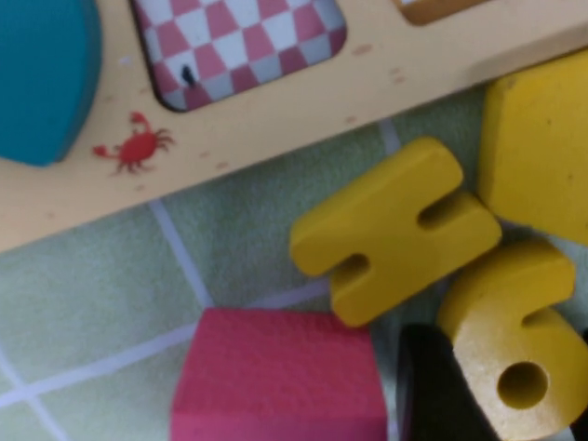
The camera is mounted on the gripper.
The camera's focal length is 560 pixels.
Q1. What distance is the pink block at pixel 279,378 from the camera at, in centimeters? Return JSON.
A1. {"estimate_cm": 10}

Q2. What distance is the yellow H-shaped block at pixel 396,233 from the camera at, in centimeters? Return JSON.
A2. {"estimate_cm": 10}

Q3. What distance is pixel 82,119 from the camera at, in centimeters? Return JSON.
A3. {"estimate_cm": 10}

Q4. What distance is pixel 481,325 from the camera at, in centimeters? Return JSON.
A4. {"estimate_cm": 11}

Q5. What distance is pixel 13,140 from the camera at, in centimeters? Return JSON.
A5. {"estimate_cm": 10}

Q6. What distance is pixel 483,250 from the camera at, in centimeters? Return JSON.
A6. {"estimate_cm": 10}

